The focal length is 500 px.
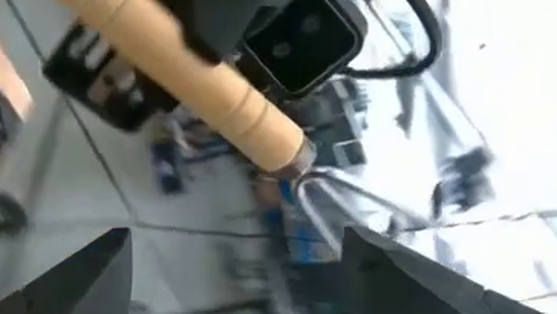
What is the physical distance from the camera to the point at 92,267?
0.250 ft

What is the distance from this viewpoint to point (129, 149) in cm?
394.3

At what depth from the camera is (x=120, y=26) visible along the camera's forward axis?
12.5 centimetres

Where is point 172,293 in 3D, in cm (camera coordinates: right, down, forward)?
(-90.7, 115.7, 410.5)

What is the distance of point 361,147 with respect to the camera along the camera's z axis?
5.13 meters

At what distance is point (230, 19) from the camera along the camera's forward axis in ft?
0.48

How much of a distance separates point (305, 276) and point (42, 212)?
5.164 ft

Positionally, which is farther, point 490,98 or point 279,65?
point 490,98

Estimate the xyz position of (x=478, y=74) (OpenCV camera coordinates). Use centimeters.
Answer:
(167.1, -70.6, 457.9)

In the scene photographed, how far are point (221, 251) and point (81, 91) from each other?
542.8 centimetres

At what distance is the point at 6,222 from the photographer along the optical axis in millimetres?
628

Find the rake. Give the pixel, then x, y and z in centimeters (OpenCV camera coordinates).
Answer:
(166, 37), at (-3.0, -3.2, 13.1)

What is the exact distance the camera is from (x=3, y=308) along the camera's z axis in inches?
2.37

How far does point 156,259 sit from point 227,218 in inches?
69.03

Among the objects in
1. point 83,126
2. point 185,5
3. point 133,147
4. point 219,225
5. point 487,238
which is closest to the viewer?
point 185,5

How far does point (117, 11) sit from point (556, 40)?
14.928ft

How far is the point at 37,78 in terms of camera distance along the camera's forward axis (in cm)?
268.0

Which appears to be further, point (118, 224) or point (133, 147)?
point (133, 147)
